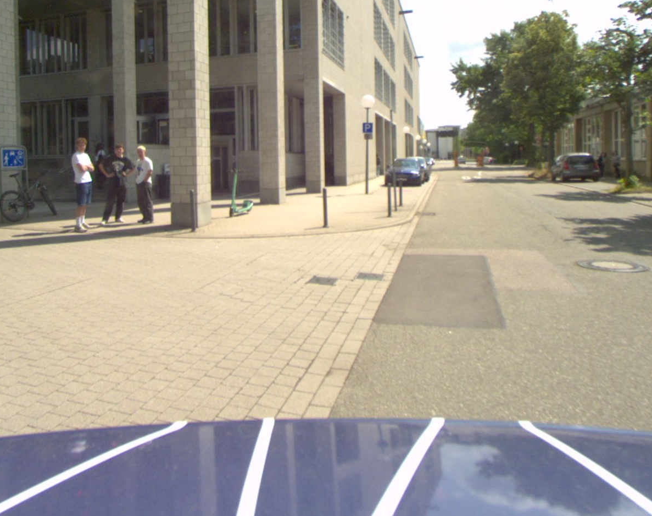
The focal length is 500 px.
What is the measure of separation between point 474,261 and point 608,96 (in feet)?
54.5

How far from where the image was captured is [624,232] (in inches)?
444

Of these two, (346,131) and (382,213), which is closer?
(382,213)

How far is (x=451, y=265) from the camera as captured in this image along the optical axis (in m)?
7.99

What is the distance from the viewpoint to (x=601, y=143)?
36.4 meters

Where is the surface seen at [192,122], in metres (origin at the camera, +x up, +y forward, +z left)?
(2.78, 9.84, 2.79)

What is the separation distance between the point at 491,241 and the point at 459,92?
64184 millimetres

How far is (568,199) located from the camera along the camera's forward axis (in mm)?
18268

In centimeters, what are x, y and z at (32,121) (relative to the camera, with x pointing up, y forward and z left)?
(697, 2369, 1532)

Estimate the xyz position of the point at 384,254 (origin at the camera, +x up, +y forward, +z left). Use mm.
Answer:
(113, 9027, -968)

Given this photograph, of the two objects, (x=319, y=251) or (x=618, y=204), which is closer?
(x=319, y=251)

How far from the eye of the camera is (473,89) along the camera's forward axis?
6801cm

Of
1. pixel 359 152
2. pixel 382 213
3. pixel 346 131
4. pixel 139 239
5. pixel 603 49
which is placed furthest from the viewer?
pixel 359 152

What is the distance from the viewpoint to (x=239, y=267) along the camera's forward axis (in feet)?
25.6

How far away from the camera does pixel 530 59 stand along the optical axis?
32314 mm

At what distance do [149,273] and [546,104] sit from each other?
31.4 meters

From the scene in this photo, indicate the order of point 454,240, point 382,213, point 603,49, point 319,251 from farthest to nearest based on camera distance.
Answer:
1. point 603,49
2. point 382,213
3. point 454,240
4. point 319,251

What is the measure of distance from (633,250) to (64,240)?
33.8ft

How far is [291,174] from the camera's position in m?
25.4

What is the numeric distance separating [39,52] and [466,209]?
2168 cm

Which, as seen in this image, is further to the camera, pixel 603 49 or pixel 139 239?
pixel 603 49

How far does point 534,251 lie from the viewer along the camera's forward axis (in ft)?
29.6

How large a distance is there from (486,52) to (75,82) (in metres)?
57.1
